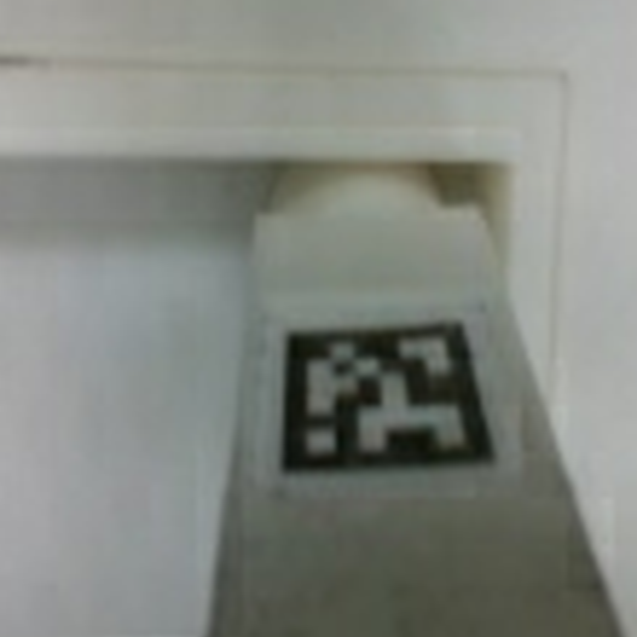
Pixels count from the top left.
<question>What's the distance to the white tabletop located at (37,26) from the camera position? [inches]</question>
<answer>4.8 in</answer>
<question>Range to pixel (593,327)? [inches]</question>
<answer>5.2 in</answer>
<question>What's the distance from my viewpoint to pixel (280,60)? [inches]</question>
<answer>4.9 in</answer>
